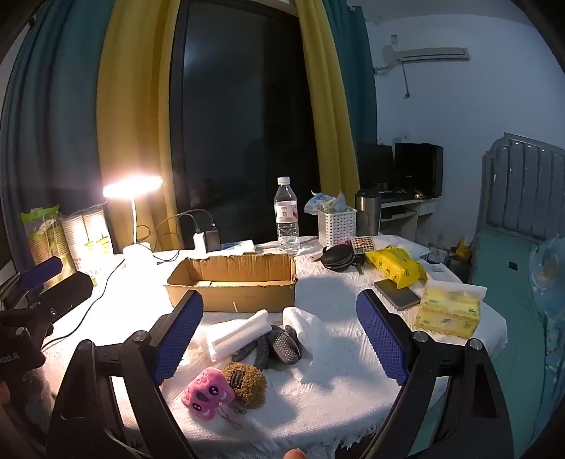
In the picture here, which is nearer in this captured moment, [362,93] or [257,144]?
[257,144]

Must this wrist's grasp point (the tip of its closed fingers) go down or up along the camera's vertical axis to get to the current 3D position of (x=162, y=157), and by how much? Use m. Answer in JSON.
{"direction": "up", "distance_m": 0.298}

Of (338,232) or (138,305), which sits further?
(338,232)

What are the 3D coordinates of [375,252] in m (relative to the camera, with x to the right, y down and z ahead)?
(0.234, 0.053, 0.494)

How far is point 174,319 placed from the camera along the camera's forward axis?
8.3 centimetres

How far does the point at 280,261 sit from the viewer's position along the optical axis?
48.7cm

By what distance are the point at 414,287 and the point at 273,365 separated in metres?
0.338

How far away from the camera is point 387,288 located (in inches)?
16.18

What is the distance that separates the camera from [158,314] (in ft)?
1.255

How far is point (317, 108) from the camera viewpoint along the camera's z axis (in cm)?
101.9

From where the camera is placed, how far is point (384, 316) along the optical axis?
0.086 metres

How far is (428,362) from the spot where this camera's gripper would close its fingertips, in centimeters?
9.3

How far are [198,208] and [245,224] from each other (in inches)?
10.46

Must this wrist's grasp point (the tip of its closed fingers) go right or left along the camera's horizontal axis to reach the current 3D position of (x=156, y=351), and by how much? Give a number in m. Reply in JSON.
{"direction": "left", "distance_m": 0.048}

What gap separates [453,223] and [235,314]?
2.126 meters

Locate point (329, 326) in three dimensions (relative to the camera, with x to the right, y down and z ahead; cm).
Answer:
(8.7, 16.6, 34.4)

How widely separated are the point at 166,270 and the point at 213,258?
7.73 inches

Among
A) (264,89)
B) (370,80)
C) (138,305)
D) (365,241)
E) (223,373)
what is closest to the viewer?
(223,373)

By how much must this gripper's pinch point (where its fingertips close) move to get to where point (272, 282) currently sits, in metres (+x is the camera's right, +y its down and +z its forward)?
(-0.018, 0.083, 0.362)

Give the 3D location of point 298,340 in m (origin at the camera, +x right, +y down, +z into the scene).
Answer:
(0.025, 0.145, 0.262)

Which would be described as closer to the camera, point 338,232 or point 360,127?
point 338,232

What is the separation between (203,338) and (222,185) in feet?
2.812

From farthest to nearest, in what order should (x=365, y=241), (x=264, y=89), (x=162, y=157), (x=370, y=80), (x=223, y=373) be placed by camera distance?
(x=370, y=80)
(x=264, y=89)
(x=162, y=157)
(x=365, y=241)
(x=223, y=373)

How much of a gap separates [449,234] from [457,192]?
0.416 metres

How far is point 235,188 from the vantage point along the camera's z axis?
107.2cm

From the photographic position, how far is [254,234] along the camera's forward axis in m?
1.186

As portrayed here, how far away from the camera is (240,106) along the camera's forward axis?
977 millimetres
